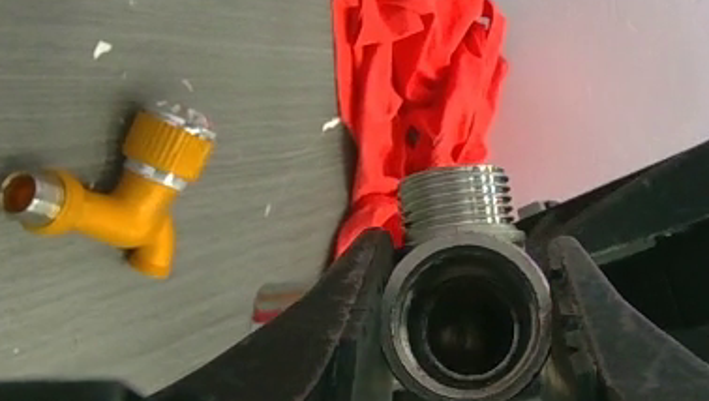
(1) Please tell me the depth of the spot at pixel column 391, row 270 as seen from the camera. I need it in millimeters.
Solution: 131 millimeters
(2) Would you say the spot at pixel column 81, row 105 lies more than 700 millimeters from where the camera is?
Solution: no
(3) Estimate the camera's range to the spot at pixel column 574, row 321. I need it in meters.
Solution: 0.098 meters
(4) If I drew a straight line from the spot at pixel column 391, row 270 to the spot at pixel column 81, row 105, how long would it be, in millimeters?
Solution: 280 millimeters
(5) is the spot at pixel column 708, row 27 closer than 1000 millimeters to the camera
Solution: yes
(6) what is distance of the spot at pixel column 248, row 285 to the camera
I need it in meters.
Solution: 0.538 meters
